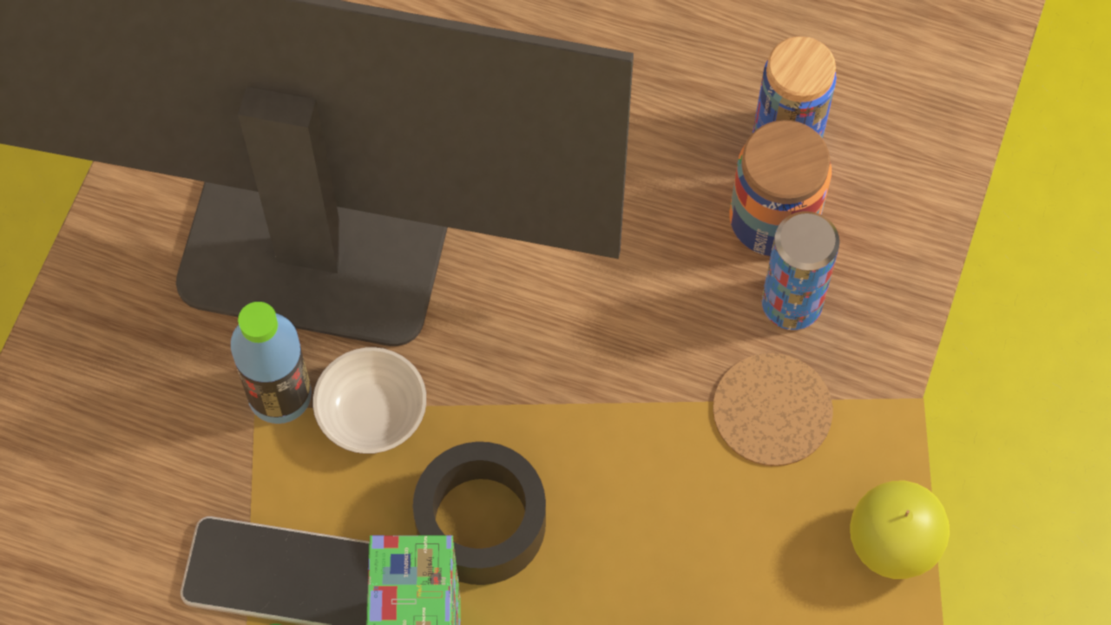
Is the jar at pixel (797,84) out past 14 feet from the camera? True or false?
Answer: false
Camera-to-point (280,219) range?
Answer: 6.3 feet
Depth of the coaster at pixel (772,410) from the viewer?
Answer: 6.4 feet
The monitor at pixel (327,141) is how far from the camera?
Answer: 6.0 feet
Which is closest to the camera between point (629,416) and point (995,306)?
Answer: point (629,416)
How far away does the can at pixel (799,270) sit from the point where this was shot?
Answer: 6.1 feet
